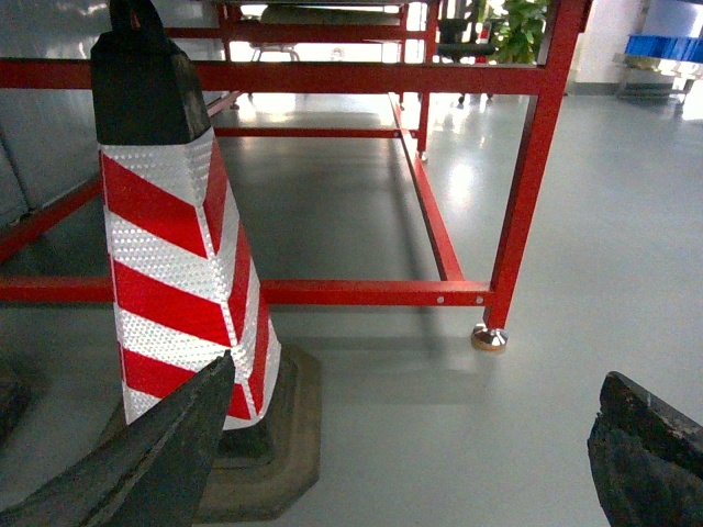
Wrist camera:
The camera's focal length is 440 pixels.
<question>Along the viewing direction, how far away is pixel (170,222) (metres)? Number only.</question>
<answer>0.517</answer>
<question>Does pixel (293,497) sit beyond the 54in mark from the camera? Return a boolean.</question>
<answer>False</answer>
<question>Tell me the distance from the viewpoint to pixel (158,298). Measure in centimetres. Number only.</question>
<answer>55.6</answer>
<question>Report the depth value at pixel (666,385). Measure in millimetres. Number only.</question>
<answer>873</answer>
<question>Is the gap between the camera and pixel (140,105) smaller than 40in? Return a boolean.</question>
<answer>True</answer>
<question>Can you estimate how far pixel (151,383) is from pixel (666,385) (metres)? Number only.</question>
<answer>0.943</answer>
